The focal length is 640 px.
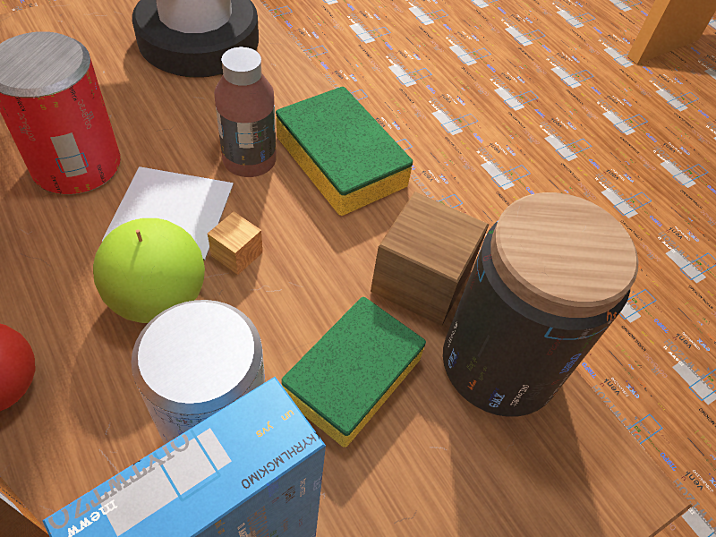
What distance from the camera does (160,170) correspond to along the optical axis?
55.5 cm

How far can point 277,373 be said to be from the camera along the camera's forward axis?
1.492 ft

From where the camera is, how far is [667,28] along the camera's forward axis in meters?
1.72

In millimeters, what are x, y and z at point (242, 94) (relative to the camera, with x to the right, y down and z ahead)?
(-89, -135, 496)

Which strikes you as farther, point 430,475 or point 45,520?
point 430,475

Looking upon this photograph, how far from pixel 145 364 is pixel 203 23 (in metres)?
0.41

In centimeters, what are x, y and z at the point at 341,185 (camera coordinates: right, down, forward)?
(-1.4, -6.8, 52.1)

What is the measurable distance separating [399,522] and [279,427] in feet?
0.63

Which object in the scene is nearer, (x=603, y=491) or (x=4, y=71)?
(x=603, y=491)

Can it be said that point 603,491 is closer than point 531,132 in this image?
Yes

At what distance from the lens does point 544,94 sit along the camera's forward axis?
1.68 m

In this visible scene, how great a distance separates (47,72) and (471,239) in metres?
0.33

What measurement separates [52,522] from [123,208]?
346 mm

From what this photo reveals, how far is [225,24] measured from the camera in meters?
0.63

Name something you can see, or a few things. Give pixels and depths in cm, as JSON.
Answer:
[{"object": "tile", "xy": [174, 202], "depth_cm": 53.5}, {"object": "block", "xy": [235, 242], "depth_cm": 48.3}, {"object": "can", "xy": [56, 113], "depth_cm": 46.3}]

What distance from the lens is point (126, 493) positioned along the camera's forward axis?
23.0cm

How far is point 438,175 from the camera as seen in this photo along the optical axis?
147.5cm

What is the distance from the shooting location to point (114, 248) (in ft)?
1.40
